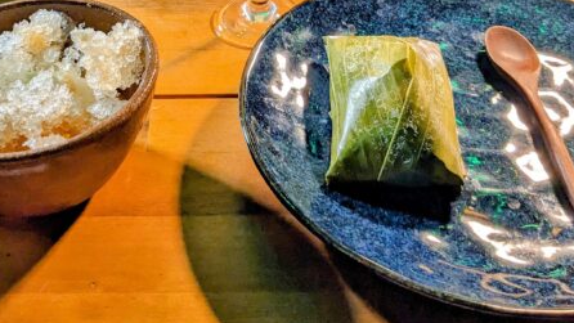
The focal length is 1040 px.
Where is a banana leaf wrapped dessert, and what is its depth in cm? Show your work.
Location: (391, 113)
Edge pixels: (362, 36), (418, 187)
Size in pixels = √((418 - 362)² + (187 - 36)²) = 161 px
Actual size ≈ 7.9 cm
Depth = focal length × actual size / size in pixels = 1040 × 7.9 / 161 = 51.0 cm
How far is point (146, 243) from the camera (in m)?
0.513
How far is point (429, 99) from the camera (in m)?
0.522
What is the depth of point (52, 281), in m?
0.498
